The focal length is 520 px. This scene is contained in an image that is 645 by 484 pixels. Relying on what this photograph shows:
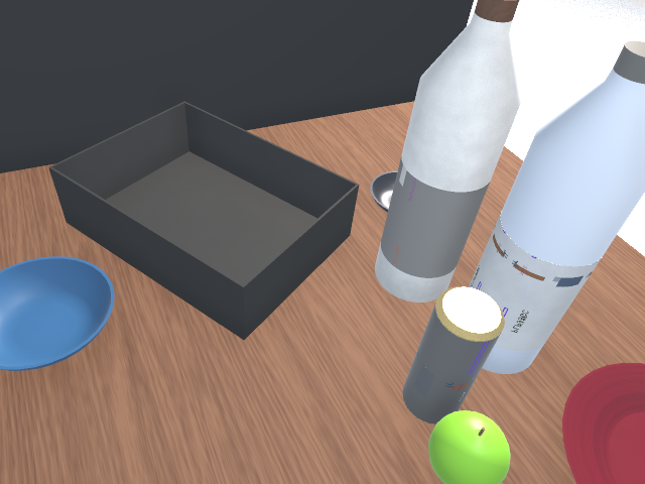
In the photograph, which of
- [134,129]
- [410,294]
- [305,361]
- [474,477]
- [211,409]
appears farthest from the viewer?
[134,129]

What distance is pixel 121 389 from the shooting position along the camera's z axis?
18.19 inches

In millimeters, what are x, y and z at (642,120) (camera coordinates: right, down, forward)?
(214, -81, 344)

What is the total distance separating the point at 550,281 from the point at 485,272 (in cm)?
6.1

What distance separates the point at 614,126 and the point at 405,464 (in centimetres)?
30.8

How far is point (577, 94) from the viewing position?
2462 millimetres

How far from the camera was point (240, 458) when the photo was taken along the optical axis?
1.404 feet

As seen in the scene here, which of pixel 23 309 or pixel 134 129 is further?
pixel 134 129

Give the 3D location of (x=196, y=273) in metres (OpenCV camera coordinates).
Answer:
(-0.121, 0.030, 0.495)

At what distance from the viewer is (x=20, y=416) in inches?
17.13

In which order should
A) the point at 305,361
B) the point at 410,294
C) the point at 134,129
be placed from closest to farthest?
the point at 305,361 < the point at 410,294 < the point at 134,129

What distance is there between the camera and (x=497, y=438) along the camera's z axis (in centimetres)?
40.2

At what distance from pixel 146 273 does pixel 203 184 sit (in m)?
0.169

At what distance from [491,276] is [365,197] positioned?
27.5 cm

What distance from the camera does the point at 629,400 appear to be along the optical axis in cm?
49.6

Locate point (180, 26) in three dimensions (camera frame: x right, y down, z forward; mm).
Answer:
(-177, -270, 647)

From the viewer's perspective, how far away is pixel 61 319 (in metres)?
0.505

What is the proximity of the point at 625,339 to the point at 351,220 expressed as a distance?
0.329 meters

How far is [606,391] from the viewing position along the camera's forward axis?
1.627ft

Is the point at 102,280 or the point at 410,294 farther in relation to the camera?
the point at 410,294

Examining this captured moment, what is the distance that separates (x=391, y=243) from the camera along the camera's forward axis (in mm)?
542

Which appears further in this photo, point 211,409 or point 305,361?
point 305,361

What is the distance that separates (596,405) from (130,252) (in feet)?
1.605
